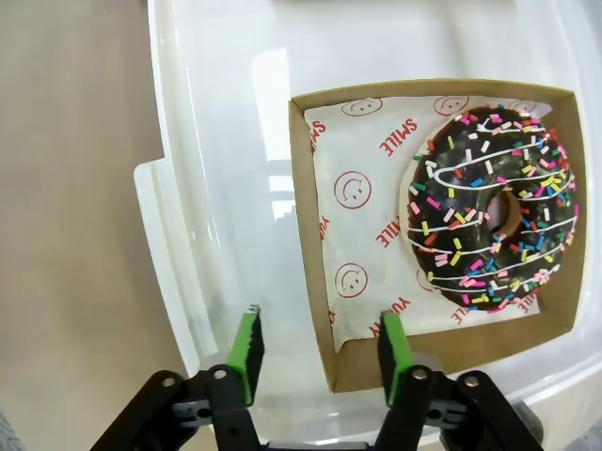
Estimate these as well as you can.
Depth estimate for the point at [575, 143], please. I need it in cm. Format: JSON
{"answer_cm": 12.5}

From this vantage point, how far off is the point at [465, 182], in cm? Format: JSON
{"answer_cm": 12.2}

How much distance lies between the point at [142, 171] and the point at [465, 182], point to point, in cm? Format: JSON
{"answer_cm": 13.5}

Which has the lower depth value, the point at [476, 167] or the point at [42, 39]? Format: JSON
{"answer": "point at [476, 167]"}

Tell me whether the point at [326, 420] is closer to the camera than the point at [158, 69]. Format: JSON
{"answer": false}

Where along the depth axis is the point at [142, 171], counting from the camera, in cm? Format: JSON
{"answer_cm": 13.8}

Based on this photo, what's the distance between the point at [158, 69] and the point at [575, 143], in cm? Format: JSON
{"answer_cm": 20.3}

